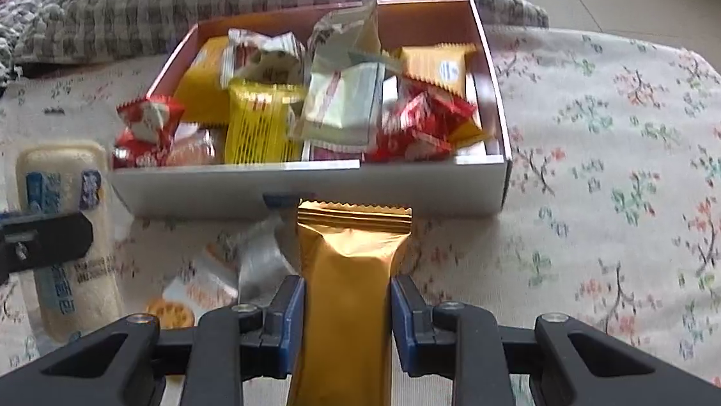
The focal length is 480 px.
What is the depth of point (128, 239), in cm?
30.4
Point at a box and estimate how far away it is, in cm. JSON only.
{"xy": [462, 185], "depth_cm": 25.9}
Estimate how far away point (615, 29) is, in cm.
102.4
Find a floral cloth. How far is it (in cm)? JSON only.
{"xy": [654, 217], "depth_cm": 26.0}
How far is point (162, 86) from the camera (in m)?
0.360
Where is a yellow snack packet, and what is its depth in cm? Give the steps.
Location: (263, 110)
Edge pixels: (229, 121), (291, 125)
Apparent span = √((291 - 229)² + (125 - 121)²) = 62 px
Physical span ≈ 4.0 cm
Depth = focal length · physical span / apparent span = 480 · 4.0 / 62 = 31.0 cm
